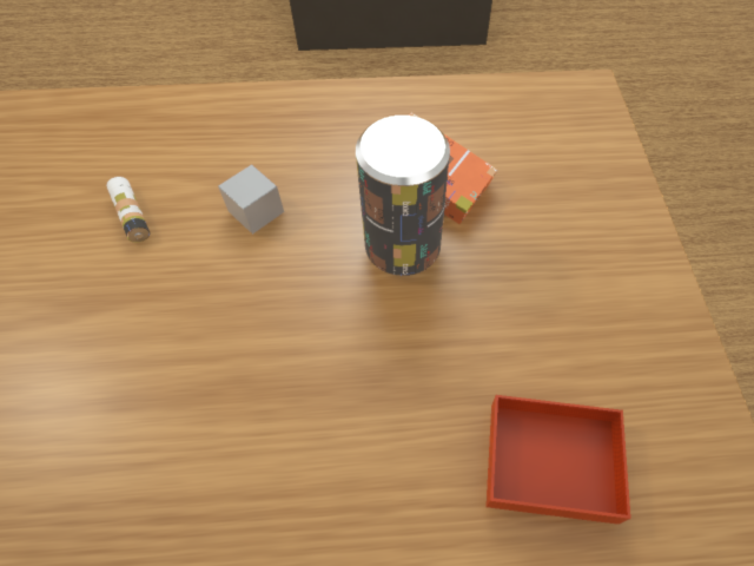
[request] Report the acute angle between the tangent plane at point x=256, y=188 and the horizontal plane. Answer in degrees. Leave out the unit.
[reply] 0
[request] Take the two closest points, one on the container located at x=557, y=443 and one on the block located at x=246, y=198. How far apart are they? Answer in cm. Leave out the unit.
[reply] 25.2
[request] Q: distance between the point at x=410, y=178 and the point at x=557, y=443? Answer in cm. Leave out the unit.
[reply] 21.5
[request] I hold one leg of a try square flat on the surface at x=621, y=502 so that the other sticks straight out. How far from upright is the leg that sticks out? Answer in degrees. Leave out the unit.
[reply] 88
